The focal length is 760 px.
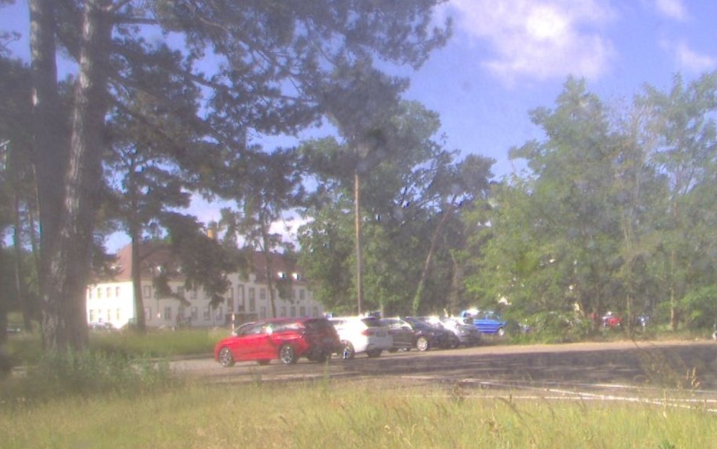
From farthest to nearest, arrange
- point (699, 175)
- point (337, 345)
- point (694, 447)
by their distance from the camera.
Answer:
point (699, 175) > point (337, 345) > point (694, 447)

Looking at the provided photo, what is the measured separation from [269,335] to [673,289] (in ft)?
50.9

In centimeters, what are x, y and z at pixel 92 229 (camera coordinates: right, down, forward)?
(-476, 14, 1476)

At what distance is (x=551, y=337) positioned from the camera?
29.0m

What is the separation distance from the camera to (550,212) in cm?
2910

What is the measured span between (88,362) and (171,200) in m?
33.3

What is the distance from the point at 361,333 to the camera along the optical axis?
25783 millimetres

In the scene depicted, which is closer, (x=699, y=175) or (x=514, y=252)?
(x=699, y=175)

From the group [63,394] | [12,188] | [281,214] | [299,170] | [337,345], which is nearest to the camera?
[63,394]

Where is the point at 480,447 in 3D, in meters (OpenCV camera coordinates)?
(0.92, 1.62, 5.57)

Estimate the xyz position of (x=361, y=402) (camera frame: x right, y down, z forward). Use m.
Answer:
(0.03, 2.01, 8.95)

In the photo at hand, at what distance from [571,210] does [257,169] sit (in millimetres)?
17052

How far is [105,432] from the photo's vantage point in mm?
8046

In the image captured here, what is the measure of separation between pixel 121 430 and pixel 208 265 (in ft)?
116

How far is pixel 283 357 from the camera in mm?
23810

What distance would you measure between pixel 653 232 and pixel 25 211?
2289 inches

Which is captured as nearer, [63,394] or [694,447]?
[694,447]

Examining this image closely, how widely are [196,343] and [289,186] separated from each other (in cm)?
1974

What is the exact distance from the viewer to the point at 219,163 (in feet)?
58.9

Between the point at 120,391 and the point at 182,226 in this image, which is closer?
the point at 120,391

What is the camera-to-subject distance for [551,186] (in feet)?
99.5

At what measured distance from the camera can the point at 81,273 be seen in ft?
47.5

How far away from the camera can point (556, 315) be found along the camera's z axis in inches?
1274
